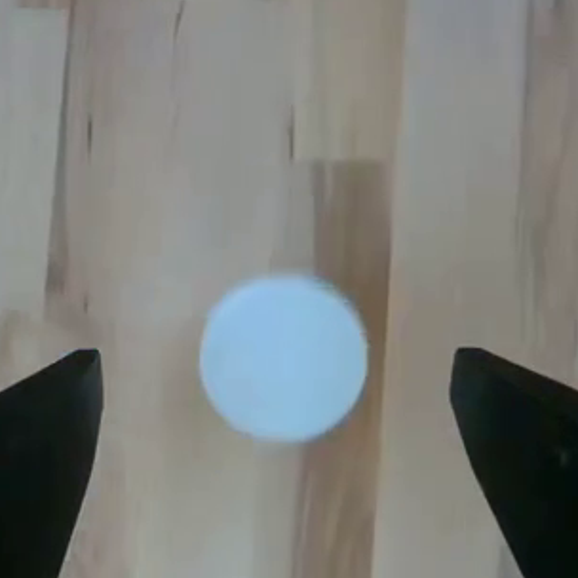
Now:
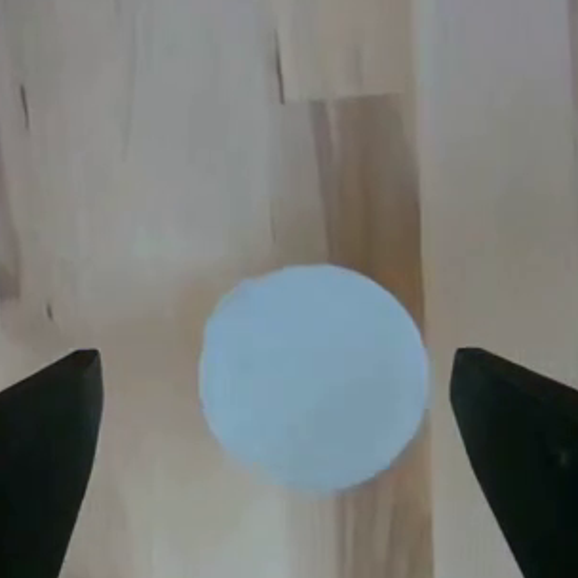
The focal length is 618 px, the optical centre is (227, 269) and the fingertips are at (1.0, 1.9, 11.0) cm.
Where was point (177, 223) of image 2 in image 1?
[196, 245]
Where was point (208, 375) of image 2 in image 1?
[207, 361]
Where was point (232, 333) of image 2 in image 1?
[230, 320]
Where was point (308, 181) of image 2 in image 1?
[304, 223]
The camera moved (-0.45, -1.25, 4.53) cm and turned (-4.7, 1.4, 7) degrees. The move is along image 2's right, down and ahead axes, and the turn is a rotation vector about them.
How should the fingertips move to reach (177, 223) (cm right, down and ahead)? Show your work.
Match in image 1: (196, 245)
Lens distortion: small
Corrected for the turn = (196, 245) rotated by (4.7, -1.4, -7) degrees = (175, 199)
Disparity in y = 199 - 223 = -24 px
Pixels from centre = 199 - 269 = -70 px
Depth = (focal length * move down - pixels from centre * move ahead) / disparity = (618 * (-1.25) - (-70) * 4.53) / (-24) = (-772.5 - (-317.1)) / (-24) = -455.4 / (-24) = 19.0 cm
Right of the camera = (x - centre x) * depth / focal length = (177 - 227) * 19.0 / 618 = -1.5 cm
Down from the camera = (y - centre y) * depth / focal length = (223 - 269) * 19.0 / 618 = -1.4 cm
From the fingertips = (right, down, depth) - fingertips = (-1.5, -1.4, 19.0) - (1.0, 1.9, 11.0) = (-2.5, -3.3, 8.0) cm
Between the fingers? no
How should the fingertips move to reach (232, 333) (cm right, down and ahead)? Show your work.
Match in image 1: (230, 320)
Lens distortion: small
Corrected for the turn = (230, 320) rotated by (4.7, -1.4, -7) degrees = (218, 269)
Disparity in y = 269 - 333 = -64 px
Pixels from centre = 269 - 269 = 0 px
Depth = (focal length * move down - pixels from centre * move ahead) / disparity = (618 * (-1.25) - 0 * 4.53) / (-64) = (-772.5 - 0) / (-64) = -772.5 / (-64) = 12.1 cm
Right of the camera = (x - centre x) * depth / focal length = (232 - 227) * 12.1 / 618 = 0.1 cm
Down from the camera = (y - centre y) * depth / focal length = (333 - 269) * 12.1 / 618 = 1.3 cm
From the fingertips = (right, down, depth) - fingertips = (0.1, 1.3, 12.1) - (1.0, 1.9, 11.0) = (-0.9, -0.6, 1.1) cm
Between the fingers? maybe
